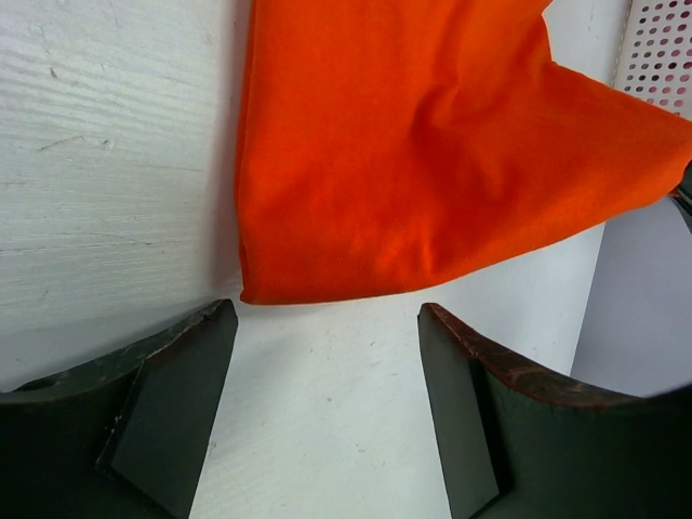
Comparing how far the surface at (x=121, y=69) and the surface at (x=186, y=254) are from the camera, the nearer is the surface at (x=121, y=69).
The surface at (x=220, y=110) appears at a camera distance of 13.4 cm.
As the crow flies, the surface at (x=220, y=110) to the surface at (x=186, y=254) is 4.7 cm.
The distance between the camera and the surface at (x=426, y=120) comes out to 19.2 cm.
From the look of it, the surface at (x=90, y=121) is 10.8 cm from the camera.
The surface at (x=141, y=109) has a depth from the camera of 11.7 cm.
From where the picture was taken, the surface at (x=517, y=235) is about 16.1 cm away.
